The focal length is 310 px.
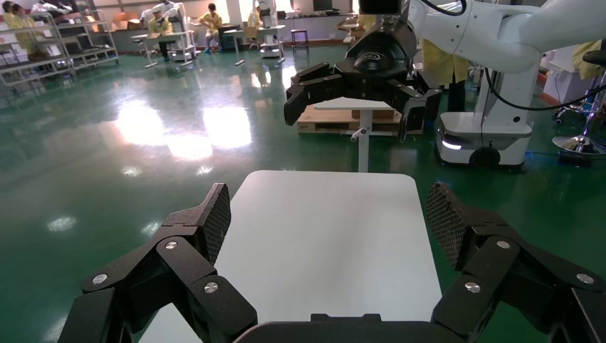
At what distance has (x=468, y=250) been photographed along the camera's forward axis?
122mm
